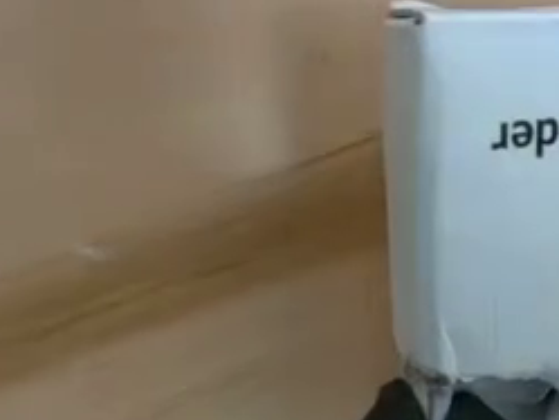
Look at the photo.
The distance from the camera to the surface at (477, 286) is 9.6 cm.
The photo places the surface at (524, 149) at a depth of 9.4 cm.
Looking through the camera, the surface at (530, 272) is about 9.7 cm away.
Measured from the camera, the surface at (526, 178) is 9.4 cm away.
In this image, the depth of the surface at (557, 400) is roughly 10.2 cm.
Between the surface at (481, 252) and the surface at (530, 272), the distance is 0.8 cm.
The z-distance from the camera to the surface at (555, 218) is 9.6 cm.
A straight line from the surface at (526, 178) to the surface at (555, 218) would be 0.7 cm long.
